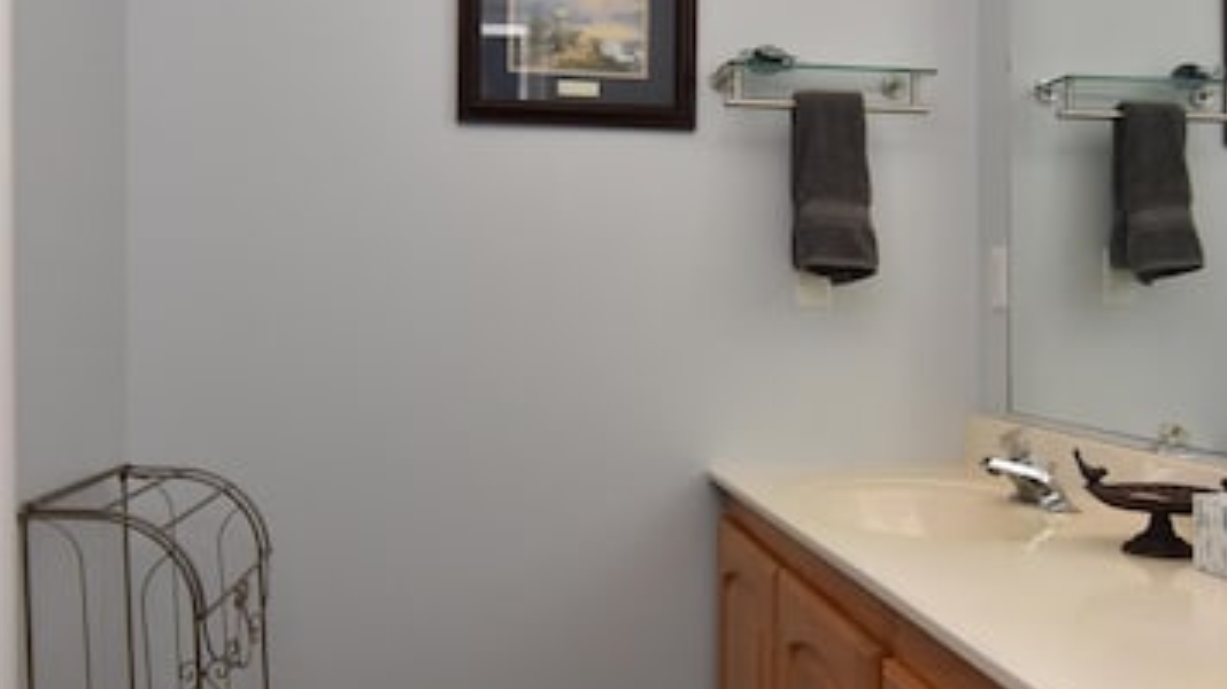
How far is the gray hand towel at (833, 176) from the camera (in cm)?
194.1
